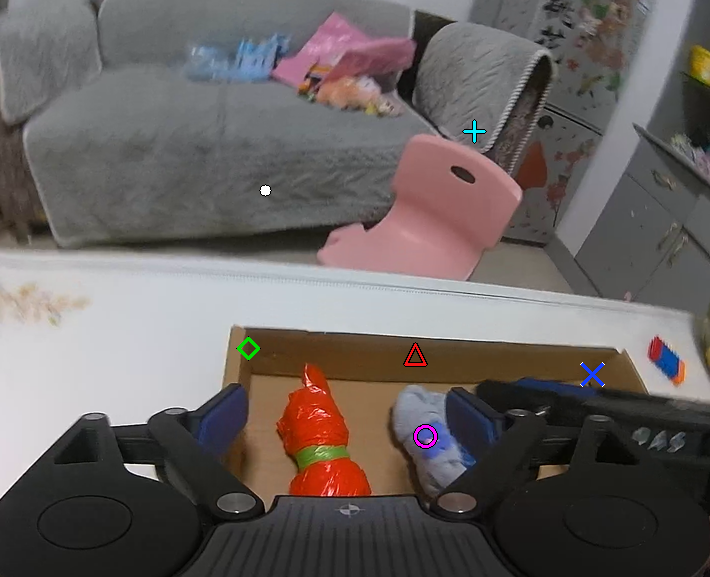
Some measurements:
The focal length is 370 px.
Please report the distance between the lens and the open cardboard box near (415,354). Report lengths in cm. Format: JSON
{"answer_cm": 23.4}
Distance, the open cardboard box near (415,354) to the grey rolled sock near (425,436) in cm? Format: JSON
{"answer_cm": 5.5}
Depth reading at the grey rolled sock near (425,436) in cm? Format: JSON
{"answer_cm": 19.8}
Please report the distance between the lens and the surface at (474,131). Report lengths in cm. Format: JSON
{"answer_cm": 85.5}
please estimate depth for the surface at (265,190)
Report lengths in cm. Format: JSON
{"answer_cm": 89.0}
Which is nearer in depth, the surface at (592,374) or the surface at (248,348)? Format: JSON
{"answer": "surface at (248,348)"}
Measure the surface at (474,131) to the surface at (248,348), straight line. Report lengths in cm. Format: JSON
{"answer_cm": 85.5}
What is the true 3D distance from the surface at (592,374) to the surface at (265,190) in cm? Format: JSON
{"answer_cm": 81.1}
